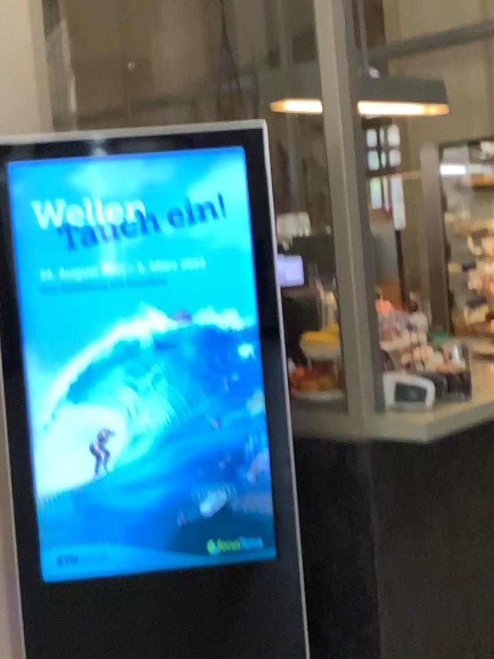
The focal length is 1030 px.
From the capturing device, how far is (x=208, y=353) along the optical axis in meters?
2.77

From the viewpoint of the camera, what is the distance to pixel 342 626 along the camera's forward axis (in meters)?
3.01

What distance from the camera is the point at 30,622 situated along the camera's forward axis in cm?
286

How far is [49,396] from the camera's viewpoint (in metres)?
2.78

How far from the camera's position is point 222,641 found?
9.28 feet

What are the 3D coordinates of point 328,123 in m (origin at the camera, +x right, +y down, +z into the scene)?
(0.23, -0.58, 2.85)

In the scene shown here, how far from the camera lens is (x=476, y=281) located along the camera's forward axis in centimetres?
395

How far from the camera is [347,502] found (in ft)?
9.71

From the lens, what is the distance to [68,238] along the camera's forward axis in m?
2.75

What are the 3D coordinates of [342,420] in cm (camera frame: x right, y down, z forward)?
(27, 26, 295)

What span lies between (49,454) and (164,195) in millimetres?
748

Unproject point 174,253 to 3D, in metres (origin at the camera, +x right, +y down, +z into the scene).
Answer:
(-0.19, -0.20, 2.75)

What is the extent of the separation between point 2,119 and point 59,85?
0.28 meters

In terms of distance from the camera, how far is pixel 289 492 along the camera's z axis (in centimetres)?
303
